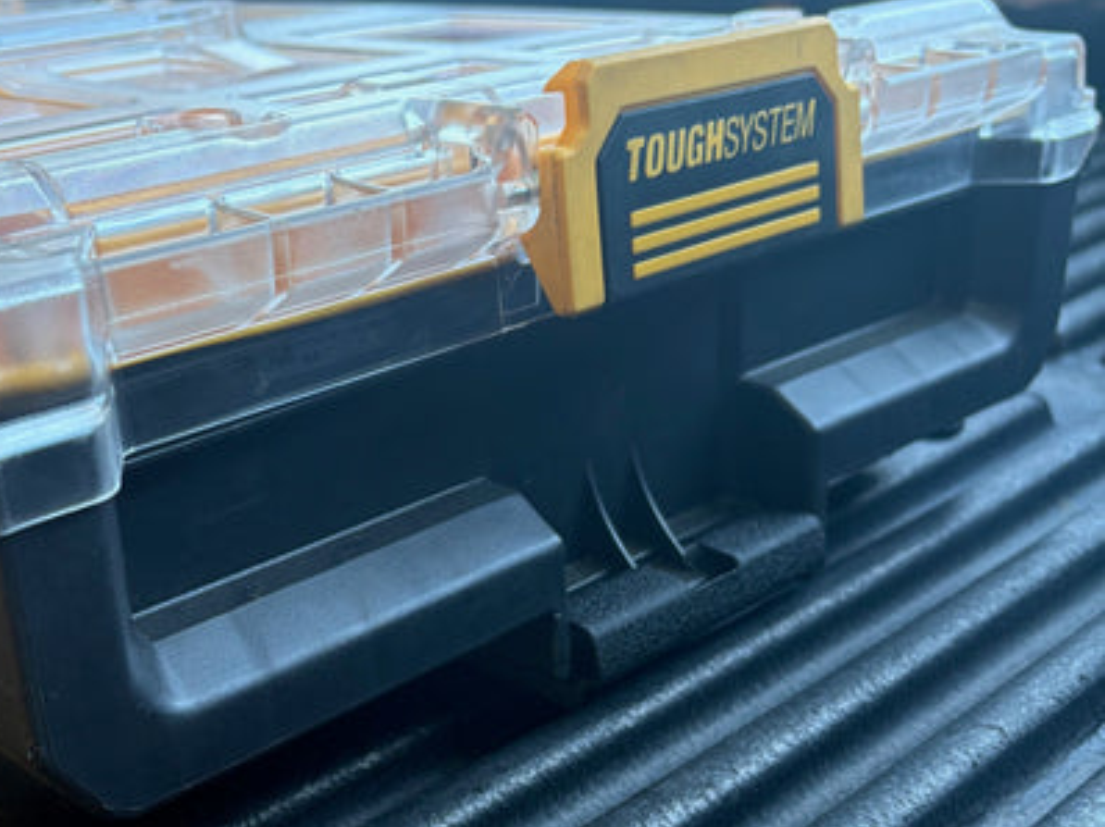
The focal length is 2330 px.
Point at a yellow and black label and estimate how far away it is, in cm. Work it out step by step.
Location: (692, 159)
Edges: (526, 240), (848, 84)
Apparent span = √((848 − 526)² + (240 − 84)²) = 358 px
True span ≈ 8.5 cm
Distance = focal length × true span / apparent span = 2330 × 8.5 / 358 = 55.3 cm
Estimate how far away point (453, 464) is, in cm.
56.2
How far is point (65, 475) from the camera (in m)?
0.462
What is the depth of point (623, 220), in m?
0.546
